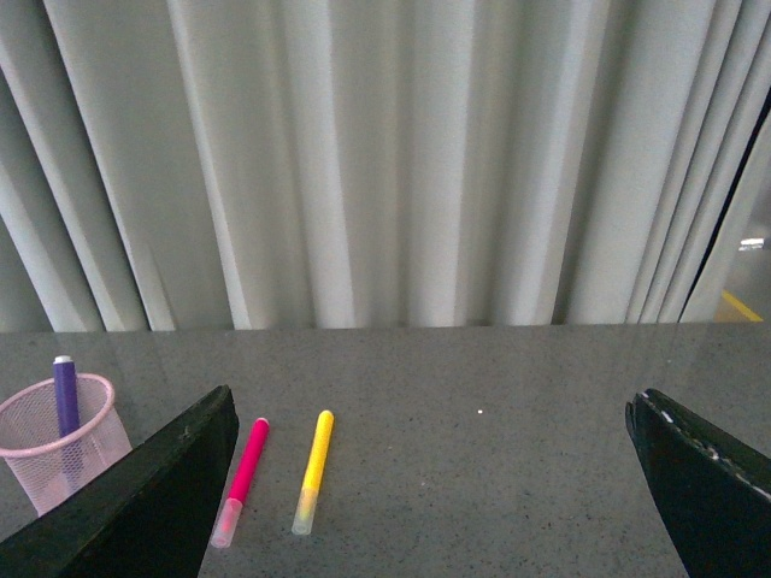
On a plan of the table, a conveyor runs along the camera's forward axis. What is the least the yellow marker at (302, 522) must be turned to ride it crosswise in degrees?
Approx. 86°.
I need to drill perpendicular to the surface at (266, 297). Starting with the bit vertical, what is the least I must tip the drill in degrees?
Approx. 87°.
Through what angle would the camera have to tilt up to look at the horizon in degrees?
Approx. 27°.
